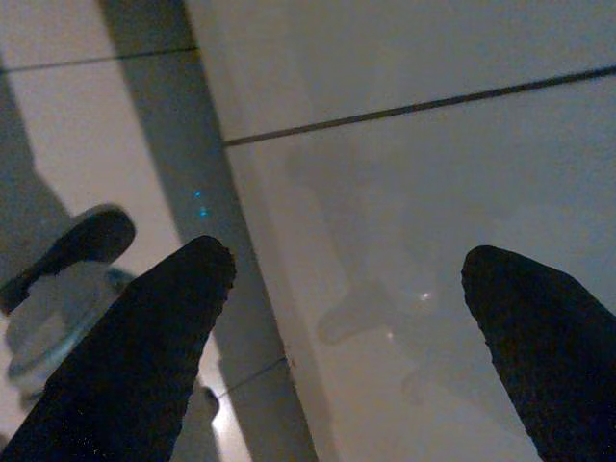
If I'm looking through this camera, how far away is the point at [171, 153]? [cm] It's 57.0 centimeters away.
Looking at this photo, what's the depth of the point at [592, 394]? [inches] That's 2.4 inches.
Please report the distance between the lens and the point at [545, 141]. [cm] Approximately 21.8 centimeters.
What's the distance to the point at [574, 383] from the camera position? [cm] The camera is 6.3 centimeters from the point at [574, 383].
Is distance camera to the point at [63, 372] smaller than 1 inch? no
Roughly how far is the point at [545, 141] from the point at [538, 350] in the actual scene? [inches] 7.4 inches or so.
